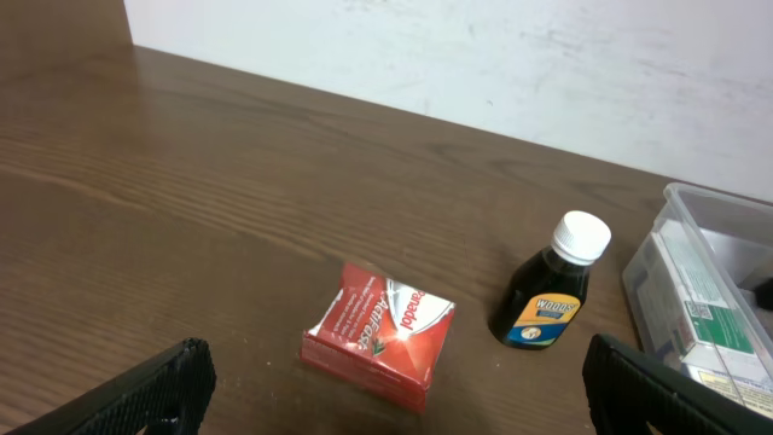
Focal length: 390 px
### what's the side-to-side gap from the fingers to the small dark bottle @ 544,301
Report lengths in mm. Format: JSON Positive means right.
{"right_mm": 104}

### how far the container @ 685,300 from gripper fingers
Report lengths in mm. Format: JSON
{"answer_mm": 287}

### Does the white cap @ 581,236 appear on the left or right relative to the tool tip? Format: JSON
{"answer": "right"}

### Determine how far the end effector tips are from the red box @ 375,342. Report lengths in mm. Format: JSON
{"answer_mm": 153}

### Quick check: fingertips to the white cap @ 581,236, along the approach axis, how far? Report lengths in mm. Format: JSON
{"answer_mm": 134}

